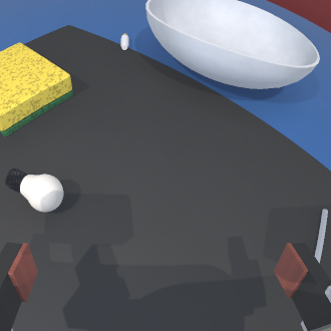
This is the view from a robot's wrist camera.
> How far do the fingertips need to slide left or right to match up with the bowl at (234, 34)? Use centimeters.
12.0cm to the right.
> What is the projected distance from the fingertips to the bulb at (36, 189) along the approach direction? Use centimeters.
Roughly 4.7cm.
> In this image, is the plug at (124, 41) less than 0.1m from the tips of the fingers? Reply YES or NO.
NO.
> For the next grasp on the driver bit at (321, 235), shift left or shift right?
Right.
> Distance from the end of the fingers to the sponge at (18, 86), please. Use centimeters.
Roughly 18.1cm.
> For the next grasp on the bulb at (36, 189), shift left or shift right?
Left.
